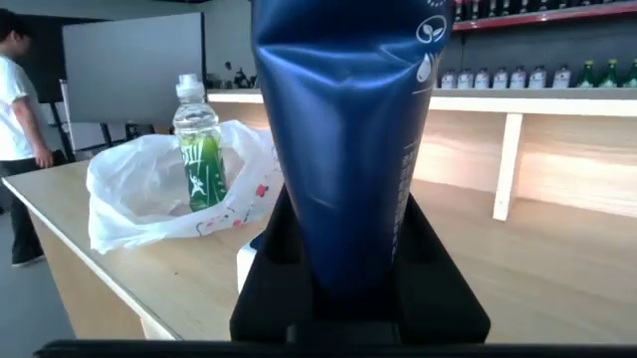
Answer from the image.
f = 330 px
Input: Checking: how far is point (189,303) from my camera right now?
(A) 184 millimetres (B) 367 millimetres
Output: B
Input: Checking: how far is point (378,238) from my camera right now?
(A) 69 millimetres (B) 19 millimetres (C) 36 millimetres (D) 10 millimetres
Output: A
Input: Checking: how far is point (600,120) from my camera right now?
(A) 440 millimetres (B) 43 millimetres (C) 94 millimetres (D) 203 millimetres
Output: A
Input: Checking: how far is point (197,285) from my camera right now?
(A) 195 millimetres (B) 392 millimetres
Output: B
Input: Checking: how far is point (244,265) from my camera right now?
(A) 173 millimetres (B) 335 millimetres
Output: B
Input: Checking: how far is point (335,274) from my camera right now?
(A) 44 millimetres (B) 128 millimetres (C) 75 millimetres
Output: C
